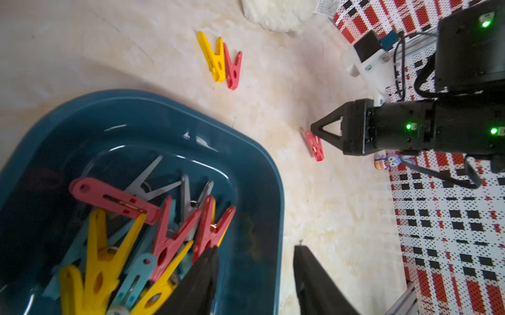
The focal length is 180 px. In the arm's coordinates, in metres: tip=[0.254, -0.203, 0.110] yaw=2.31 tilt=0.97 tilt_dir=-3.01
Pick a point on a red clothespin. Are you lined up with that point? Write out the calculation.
Red clothespin: pixel (209, 237)
Where the gripper would land if it went straight down: (198, 238)
Offset right in the image ≈ 0.008 m
Offset up in the image ≈ 0.000 m
Image right, in the arm's axes = (cos(yaw), sin(yaw)) = (cos(2.31), sin(2.31)) = (-0.674, 0.739)
Image up, in the arm's axes = (-sin(yaw), cos(yaw)) = (-0.739, -0.674)
Move = offset right × image right + offset up × image up = 0.008 × (-0.674, 0.739) + 0.000 × (-0.739, -0.674) = (-0.005, 0.006) m
Target = tip + move = (0.254, -0.203) + (-0.005, 0.006) = (0.249, -0.197) m
Length of the move = √((-0.005)² + 0.006²) = 0.008 m
Lined up (within 0.02 m)? 0.008 < 0.02, so yes
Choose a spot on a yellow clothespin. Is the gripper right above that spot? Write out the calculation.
Yellow clothespin: pixel (214, 58)
Where the gripper would land if it went straight down: (198, 238)
Offset right in the image ≈ 0.006 m
Offset up in the image ≈ 0.183 m
Image right, in the arm's axes = (cos(yaw), sin(yaw)) = (cos(2.31), sin(2.31)) = (-0.674, 0.739)
Image up, in the arm's axes = (-sin(yaw), cos(yaw)) = (-0.739, -0.674)
Move = offset right × image right + offset up × image up = 0.006 × (-0.674, 0.739) + 0.183 × (-0.739, -0.674) = (-0.139, -0.119) m
Target = tip + move = (0.254, -0.203) + (-0.139, -0.119) = (0.115, -0.322) m
Length of the move = √((-0.139)² + (-0.119)²) = 0.183 m
Lined up (within 0.02 m)? 0.183 ≥ 0.02, so no
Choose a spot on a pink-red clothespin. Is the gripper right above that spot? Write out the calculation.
Pink-red clothespin: pixel (313, 140)
Where the gripper would land if it went straight down: (198, 238)
Offset right in the image ≈ 0.197 m
Offset up in the image ≈ 0.130 m
Image right, in the arm's axes = (cos(yaw), sin(yaw)) = (cos(2.31), sin(2.31)) = (-0.674, 0.739)
Image up, in the arm's axes = (-sin(yaw), cos(yaw)) = (-0.739, -0.674)
Move = offset right × image right + offset up × image up = 0.197 × (-0.674, 0.739) + 0.130 × (-0.739, -0.674) = (-0.229, 0.058) m
Target = tip + move = (0.254, -0.203) + (-0.229, 0.058) = (0.025, -0.145) m
Length of the move = √((-0.229)² + 0.058²) = 0.236 m
Lined up (within 0.02 m)? 0.236 ≥ 0.02, so no
